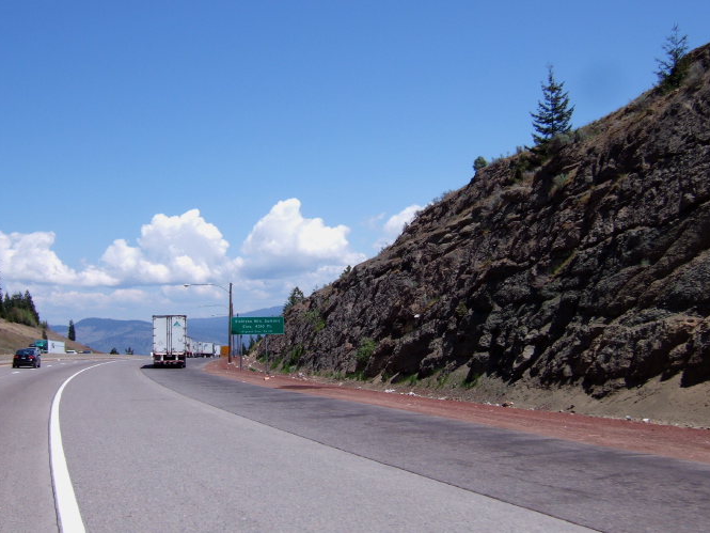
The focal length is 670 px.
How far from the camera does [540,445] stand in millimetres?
10978

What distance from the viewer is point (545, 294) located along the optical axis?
2258 centimetres

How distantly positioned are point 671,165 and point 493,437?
12.0 m

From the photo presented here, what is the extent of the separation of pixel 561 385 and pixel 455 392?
5.35 metres

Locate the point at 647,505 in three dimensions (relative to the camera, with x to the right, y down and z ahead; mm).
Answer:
(2977, 2434, 6830)

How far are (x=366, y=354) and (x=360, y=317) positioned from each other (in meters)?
5.84

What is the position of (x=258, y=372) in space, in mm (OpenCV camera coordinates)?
(-7143, 7861, 49821)

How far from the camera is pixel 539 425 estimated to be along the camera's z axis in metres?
14.4

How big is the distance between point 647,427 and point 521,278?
1080 centimetres

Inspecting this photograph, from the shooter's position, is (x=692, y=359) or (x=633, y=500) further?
(x=692, y=359)

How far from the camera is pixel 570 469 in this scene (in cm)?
884

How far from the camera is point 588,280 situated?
2077 centimetres

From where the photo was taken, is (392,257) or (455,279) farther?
(392,257)

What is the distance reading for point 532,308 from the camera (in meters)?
22.9

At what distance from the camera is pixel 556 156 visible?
2690 centimetres

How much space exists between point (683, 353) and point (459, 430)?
6316 mm

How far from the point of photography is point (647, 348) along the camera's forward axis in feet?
54.7

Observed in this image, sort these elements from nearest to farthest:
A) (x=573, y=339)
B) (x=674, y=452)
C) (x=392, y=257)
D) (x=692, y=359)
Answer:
(x=674, y=452), (x=692, y=359), (x=573, y=339), (x=392, y=257)

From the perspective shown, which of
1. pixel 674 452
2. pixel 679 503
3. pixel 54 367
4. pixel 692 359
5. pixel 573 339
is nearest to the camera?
pixel 679 503

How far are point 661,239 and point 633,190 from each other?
111 inches

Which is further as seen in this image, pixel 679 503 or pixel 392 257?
pixel 392 257

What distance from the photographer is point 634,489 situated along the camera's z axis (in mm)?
7568

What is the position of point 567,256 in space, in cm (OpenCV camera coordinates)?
(722, -33, 2280)
